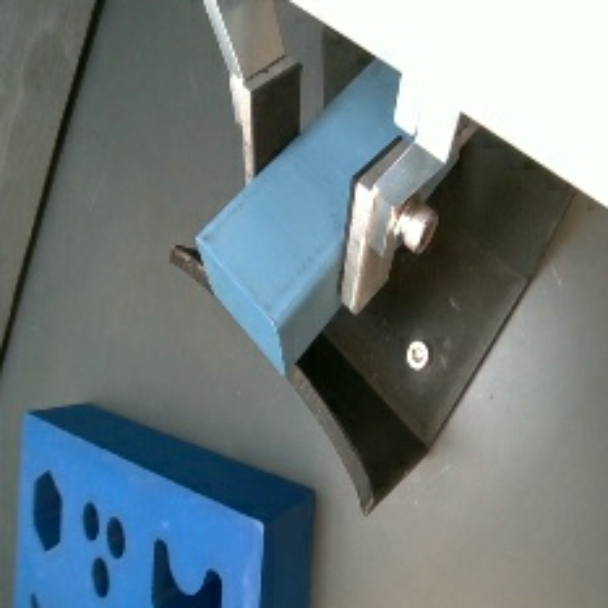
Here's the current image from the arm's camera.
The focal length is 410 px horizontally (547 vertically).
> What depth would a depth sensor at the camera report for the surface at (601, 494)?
From the viewpoint of this photo, the surface at (601, 494) is 0.165 m away.
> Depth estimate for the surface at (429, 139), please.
The range from the camera to the surface at (429, 139) is 0.103 m.
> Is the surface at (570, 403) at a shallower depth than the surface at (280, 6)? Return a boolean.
True
